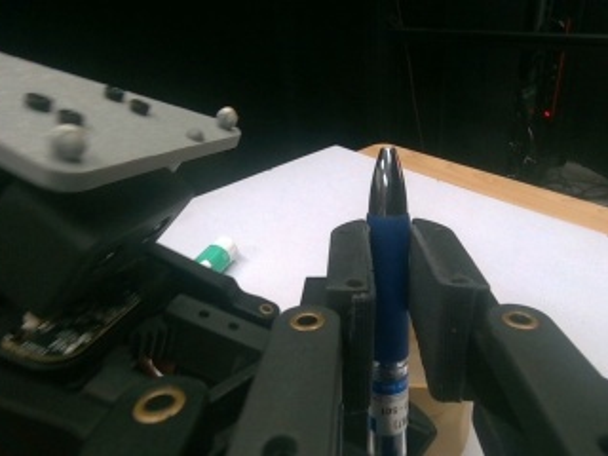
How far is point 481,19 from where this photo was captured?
125.0 centimetres

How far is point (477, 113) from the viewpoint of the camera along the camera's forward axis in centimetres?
138.5

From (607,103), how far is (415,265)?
76.36 inches

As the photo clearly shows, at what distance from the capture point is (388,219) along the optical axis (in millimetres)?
110

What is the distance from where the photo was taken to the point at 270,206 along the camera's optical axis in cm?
49.0

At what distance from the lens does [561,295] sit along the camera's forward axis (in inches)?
11.98

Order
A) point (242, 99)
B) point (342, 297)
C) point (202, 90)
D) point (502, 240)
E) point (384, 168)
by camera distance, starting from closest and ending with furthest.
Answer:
1. point (342, 297)
2. point (384, 168)
3. point (502, 240)
4. point (202, 90)
5. point (242, 99)

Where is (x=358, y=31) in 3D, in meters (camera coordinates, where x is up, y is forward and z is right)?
(0.653, 1.355, 0.182)

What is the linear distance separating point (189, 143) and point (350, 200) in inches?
15.84

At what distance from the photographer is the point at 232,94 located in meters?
1.138

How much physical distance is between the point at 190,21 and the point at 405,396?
1.077 m

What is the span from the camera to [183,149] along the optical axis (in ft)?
0.287

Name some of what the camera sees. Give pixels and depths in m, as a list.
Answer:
- blue barrel (390, 247): 0.109 m

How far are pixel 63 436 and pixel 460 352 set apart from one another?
0.249 ft

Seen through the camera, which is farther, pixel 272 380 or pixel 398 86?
pixel 398 86

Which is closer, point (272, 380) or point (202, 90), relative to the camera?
point (272, 380)

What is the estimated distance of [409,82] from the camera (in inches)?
56.68

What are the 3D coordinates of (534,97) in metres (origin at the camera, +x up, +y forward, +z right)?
(0.595, 1.780, 1.052)
